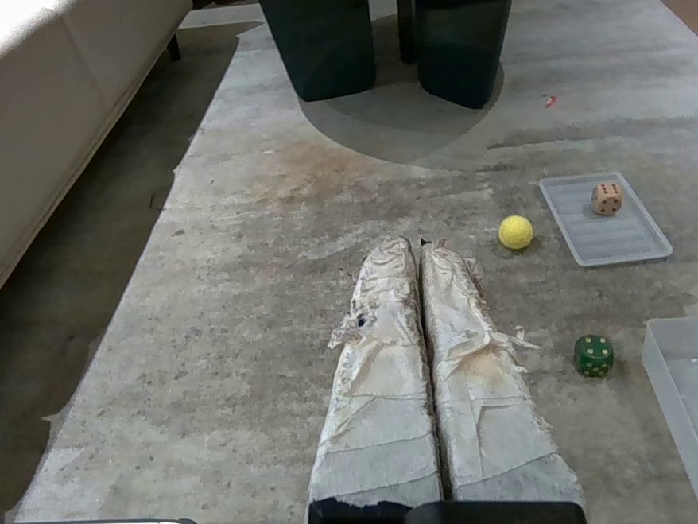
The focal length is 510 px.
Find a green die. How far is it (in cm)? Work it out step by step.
Position in the image: (594, 348)
Edges: (593, 335), (593, 377)
Size in pixels = 377 - 335 = 42 px
Actual size ≈ 6.5 cm
Distance = focal length · actual size / size in pixels = 510 · 6.5 / 42 = 78.9 cm
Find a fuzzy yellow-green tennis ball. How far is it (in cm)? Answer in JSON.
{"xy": [516, 227], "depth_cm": 98.8}
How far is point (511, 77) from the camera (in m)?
1.46
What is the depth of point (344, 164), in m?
1.27
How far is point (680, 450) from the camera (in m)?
0.72
